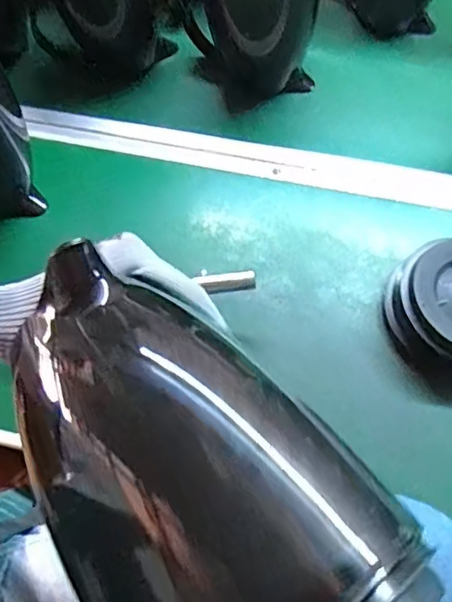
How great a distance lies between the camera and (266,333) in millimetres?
571

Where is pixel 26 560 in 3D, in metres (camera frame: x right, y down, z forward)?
(-0.143, 0.184, 0.452)

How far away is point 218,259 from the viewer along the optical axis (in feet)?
2.006

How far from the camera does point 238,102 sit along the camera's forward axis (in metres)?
0.702

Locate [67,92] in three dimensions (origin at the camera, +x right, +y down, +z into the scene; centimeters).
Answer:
(-23.4, -31.0, 85.0)

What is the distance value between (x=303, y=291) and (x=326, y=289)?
0.92 inches

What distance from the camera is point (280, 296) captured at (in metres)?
0.586

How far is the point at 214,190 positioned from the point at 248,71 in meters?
0.158

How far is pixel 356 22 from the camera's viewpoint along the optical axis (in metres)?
0.743

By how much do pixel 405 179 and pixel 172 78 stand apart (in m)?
0.310

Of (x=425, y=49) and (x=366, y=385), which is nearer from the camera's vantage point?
(x=366, y=385)

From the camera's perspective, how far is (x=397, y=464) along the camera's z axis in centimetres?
52.6

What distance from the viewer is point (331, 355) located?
557mm

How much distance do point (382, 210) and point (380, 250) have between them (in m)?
0.057

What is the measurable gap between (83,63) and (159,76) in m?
0.144

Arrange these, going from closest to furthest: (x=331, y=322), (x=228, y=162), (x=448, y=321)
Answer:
(x=448, y=321)
(x=331, y=322)
(x=228, y=162)

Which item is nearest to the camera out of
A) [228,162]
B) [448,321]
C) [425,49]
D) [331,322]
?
[448,321]

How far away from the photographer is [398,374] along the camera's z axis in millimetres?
550

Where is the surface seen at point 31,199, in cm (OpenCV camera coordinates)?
(-20.8, -11.0, 63.1)

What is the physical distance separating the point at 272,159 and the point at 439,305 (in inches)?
9.92

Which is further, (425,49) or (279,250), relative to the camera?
(425,49)

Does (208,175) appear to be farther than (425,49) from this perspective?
No

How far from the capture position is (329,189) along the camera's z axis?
2.126 feet
